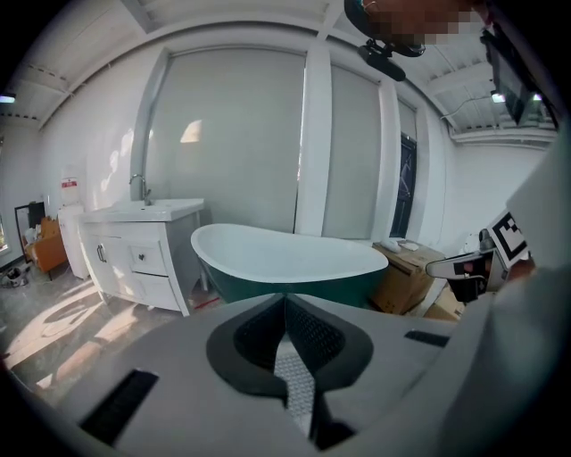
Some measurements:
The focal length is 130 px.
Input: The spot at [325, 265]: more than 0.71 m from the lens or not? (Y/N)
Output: Y
